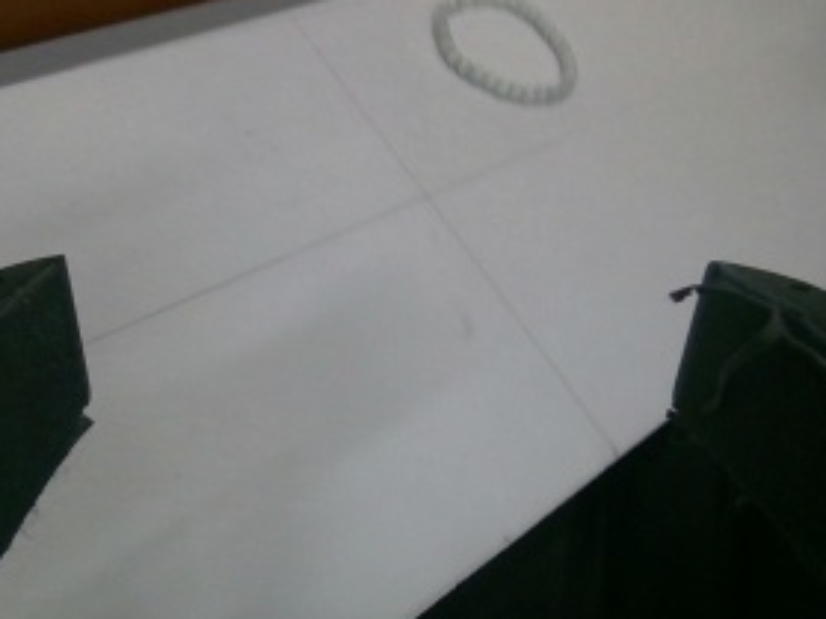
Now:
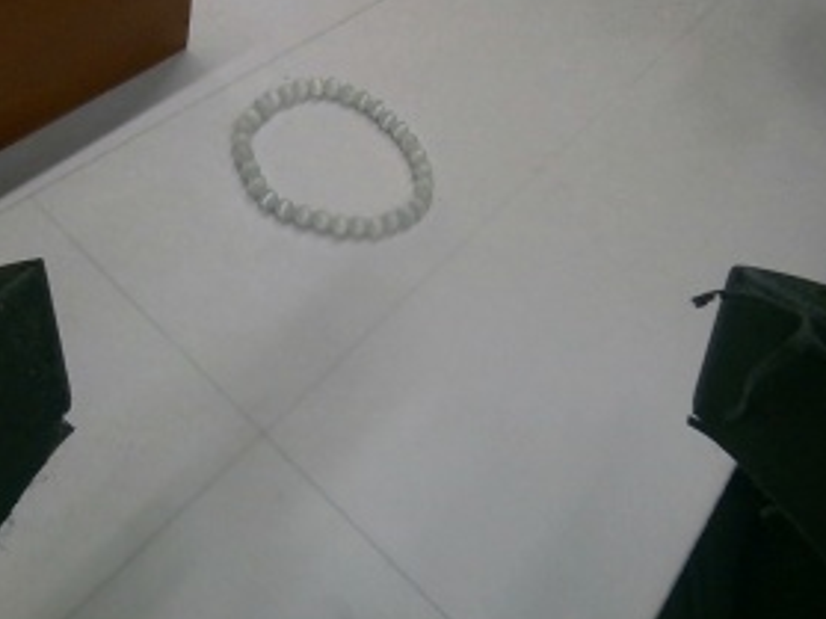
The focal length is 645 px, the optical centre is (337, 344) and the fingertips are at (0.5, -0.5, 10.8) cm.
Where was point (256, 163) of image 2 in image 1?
[449, 31]
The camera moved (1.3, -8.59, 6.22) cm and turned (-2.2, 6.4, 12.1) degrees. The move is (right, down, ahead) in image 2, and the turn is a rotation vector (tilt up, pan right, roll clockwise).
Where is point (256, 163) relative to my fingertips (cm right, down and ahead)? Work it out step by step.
In image 1: (449, 31)
Lens distortion: small
Corrected for the turn = (449, 31) rotated by (2.2, -6.4, -12.1) degrees = (307, -7)
Disparity in y = -7 - 163 = -170 px
Pixels from centre = -7 - 344 = -351 px
Depth = (focal length × move down - pixels from centre × move ahead) / disparity = (645 × (-8.59) - (-351) × 6.22) / (-170) = (-5540.55 - (-2183.22)) / (-170) = -3357.33 / (-170) = 19.7 cm
Right of the camera = (x - centre x) × depth / focal length = (256 - 337) × 19.7 / 645 = -2.5 cm
Down from the camera = (y - centre y) × depth / focal length = (163 - 344) × 19.7 / 645 = -5.5 cm
From the fingertips = (right, down, depth) - fingertips = (-2.5, -5.5, 19.7) - (0.5, -0.5, 10.8) = (-3.0, -5.0, 8.9) cm
Would the fingertips close on that exact spot? no
